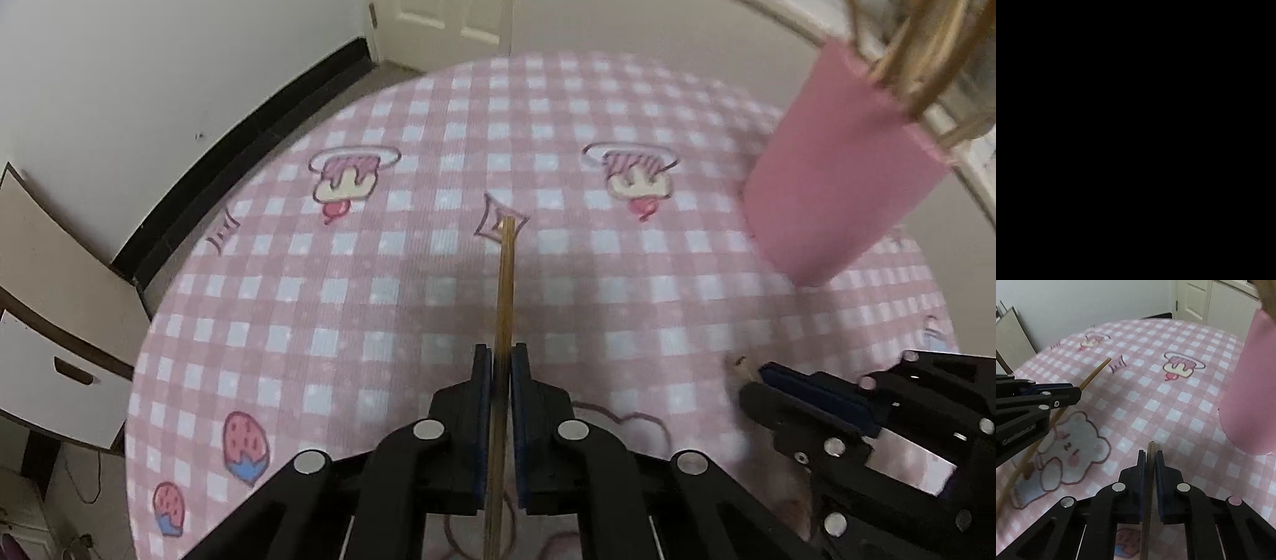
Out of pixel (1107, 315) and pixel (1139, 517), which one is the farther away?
Pixel (1107, 315)
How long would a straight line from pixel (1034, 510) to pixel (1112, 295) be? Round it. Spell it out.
One hundred fifty centimetres
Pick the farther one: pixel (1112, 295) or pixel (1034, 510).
Pixel (1112, 295)
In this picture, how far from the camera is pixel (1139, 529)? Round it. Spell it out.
Eleven centimetres
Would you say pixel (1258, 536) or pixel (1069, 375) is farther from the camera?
Pixel (1069, 375)
